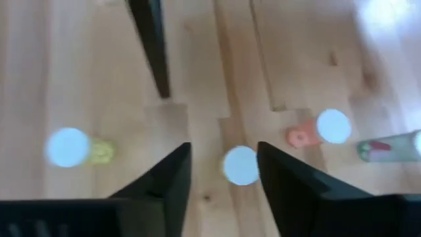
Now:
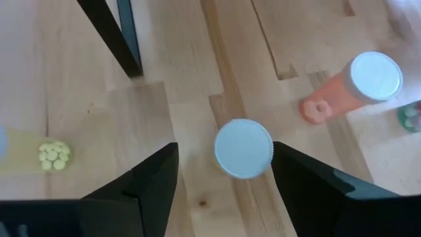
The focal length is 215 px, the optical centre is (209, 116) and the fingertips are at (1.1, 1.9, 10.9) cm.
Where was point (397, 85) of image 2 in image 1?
[349, 134]
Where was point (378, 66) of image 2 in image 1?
[337, 121]
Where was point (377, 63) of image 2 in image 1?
[337, 119]
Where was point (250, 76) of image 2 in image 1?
[252, 106]
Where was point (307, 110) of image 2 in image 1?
[291, 137]
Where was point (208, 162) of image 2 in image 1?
[214, 167]
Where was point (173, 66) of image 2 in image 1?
[194, 93]
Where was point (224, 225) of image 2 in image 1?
[221, 215]
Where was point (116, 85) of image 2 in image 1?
[150, 102]
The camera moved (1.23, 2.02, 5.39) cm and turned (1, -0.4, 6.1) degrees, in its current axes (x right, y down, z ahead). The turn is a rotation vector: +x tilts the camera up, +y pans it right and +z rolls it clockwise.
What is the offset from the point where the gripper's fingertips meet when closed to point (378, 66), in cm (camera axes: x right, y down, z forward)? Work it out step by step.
Same point in image 1: (337, 121)
Lens distortion: small
Corrected for the turn = (337, 121) rotated by (-1, 0.4, -6.1) degrees = (339, 111)
Shift in y = 111 - 66 = 45 px
Pixels from centre = 111 - 116 = -5 px
Depth = (focal length * move down - pixels from centre * move ahead) / shift = (215 * 2.02 - (-5) * 5.39) / 45 = (434.3 - (-26.95)) / 45 = 461.25 / 45 = 10.2 cm
Right of the camera: about 8.2 cm
Down from the camera: about -2.4 cm
From the fingertips = (right, down, depth) - fingertips = (8.2, -2.4, 10.2) - (1.1, 1.9, 10.9) = (7.1, -4.3, -0.7) cm
Is that point where the fingertips would close? no
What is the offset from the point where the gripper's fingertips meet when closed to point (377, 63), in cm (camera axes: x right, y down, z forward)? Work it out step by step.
Same point in image 1: (337, 119)
Lens distortion: small
Corrected for the turn = (337, 119) rotated by (-1, 0.4, -6.1) degrees = (339, 109)
Shift in y = 109 - 63 = 46 px
Pixels from centre = 109 - 116 = -7 px
Depth = (focal length * move down - pixels from centre * move ahead) / shift = (215 * 2.02 - (-7) * 5.39) / 46 = (434.3 - (-37.73)) / 46 = 472.03 / 46 = 10.3 cm
Right of the camera: about 8.2 cm
Down from the camera: about -2.6 cm
From the fingertips = (right, down, depth) - fingertips = (8.2, -2.6, 10.3) - (1.1, 1.9, 10.9) = (7.1, -4.5, -0.6) cm
Is that point where the fingertips would close? no
